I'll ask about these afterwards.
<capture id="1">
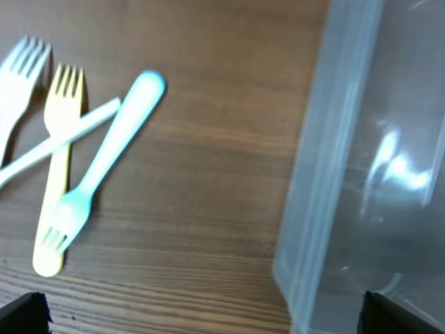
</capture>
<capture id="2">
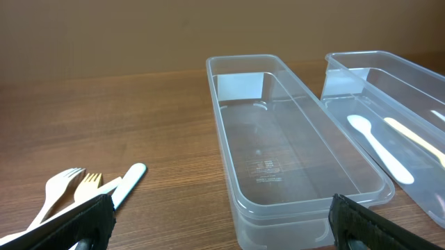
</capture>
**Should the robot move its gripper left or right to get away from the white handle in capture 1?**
right

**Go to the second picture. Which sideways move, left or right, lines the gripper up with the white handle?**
right

